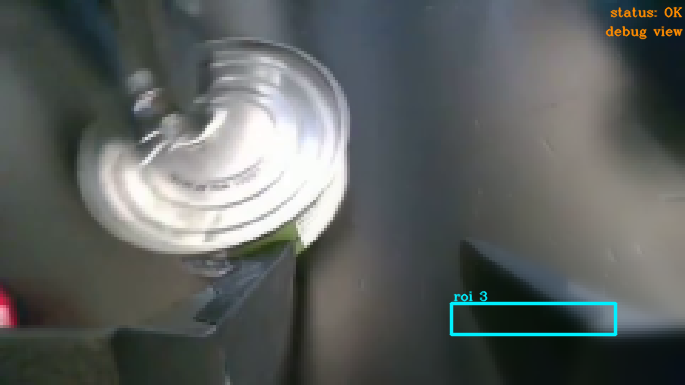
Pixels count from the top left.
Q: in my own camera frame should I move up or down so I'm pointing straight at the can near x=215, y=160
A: up
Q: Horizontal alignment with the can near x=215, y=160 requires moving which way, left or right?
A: left
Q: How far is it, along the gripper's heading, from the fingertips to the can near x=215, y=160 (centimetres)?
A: ~1.9 cm
